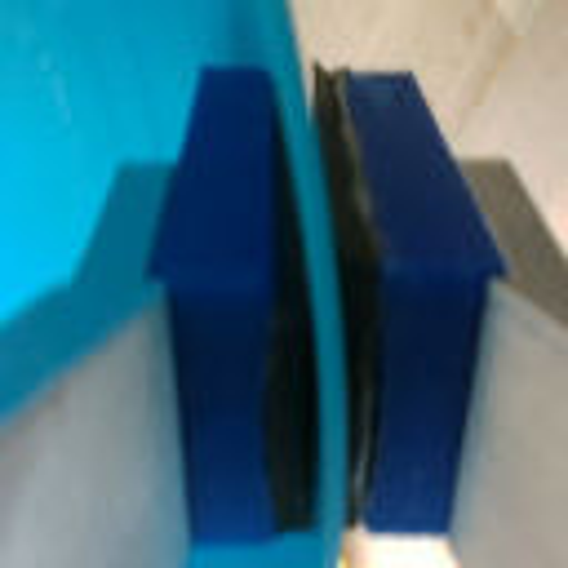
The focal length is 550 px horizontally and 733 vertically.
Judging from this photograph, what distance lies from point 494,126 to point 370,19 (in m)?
0.092

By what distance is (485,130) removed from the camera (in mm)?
343

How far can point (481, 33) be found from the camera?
0.340 m

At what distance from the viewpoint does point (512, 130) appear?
0.339 metres

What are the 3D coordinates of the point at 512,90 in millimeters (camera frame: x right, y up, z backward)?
(138, 87, -336)

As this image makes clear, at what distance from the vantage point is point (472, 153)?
1.137ft

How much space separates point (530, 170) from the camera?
13.37 inches

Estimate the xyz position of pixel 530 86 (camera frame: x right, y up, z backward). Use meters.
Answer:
(0.148, 0.089, -0.334)

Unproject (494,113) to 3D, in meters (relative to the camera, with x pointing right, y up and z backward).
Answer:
(0.129, 0.078, -0.340)

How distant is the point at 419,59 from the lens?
349 mm

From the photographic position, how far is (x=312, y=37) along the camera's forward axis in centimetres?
35.2

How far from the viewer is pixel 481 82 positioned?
0.342m

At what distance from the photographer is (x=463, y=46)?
343 millimetres
